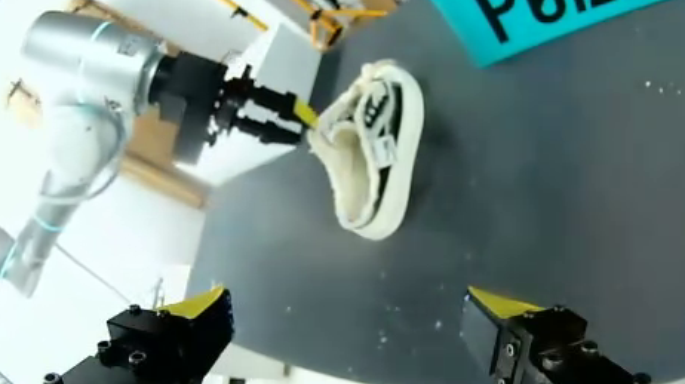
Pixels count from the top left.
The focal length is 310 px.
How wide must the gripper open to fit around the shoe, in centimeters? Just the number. 14.1
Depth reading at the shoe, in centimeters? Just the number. 35.0
